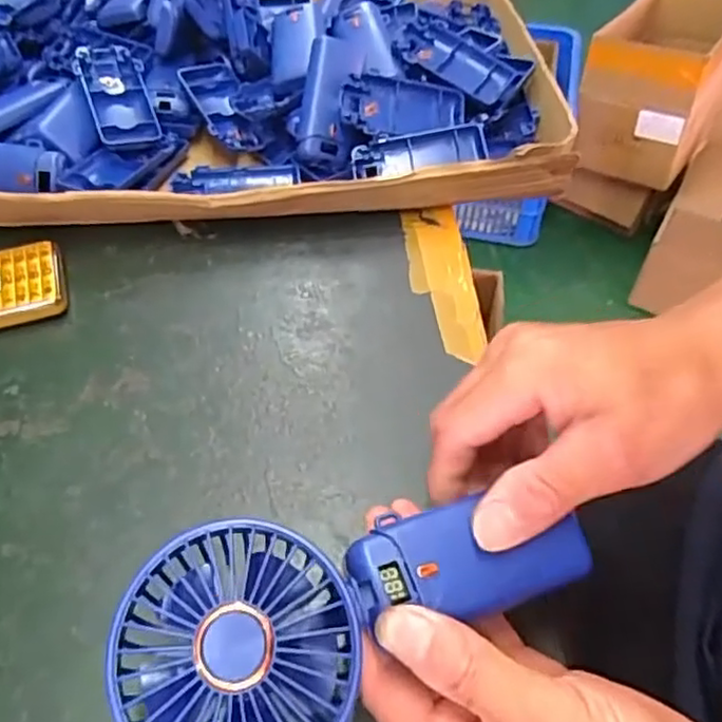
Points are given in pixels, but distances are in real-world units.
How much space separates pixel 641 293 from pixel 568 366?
3.819ft

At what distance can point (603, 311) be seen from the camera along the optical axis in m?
1.510

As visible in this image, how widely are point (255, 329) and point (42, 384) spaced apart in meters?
0.130

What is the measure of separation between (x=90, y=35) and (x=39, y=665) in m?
0.487

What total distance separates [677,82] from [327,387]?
121.9 cm

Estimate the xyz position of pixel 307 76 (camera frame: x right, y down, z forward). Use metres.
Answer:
(-0.039, -0.212, 0.496)

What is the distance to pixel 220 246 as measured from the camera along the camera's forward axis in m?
0.463

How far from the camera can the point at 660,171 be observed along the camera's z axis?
138.8 cm

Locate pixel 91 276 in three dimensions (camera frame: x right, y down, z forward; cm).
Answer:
(-18.1, -5.7, 44.8)

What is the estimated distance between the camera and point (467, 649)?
0.249 m

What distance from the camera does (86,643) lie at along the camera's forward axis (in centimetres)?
31.3

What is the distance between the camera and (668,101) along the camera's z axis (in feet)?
4.331

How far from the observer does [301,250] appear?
461 millimetres

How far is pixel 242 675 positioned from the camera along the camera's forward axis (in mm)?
241

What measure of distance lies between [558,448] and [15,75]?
0.516 m

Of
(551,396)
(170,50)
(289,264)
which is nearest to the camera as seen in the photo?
(551,396)

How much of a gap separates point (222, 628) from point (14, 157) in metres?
0.363

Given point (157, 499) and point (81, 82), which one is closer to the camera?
point (157, 499)

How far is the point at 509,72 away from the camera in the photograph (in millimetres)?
531

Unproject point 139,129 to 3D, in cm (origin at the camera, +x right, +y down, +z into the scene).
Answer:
(-16.7, -17.5, 49.9)

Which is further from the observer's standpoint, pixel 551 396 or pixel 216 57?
pixel 216 57

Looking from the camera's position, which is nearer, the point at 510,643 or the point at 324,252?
the point at 510,643

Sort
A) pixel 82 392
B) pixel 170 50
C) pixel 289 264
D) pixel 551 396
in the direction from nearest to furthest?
1. pixel 551 396
2. pixel 82 392
3. pixel 289 264
4. pixel 170 50
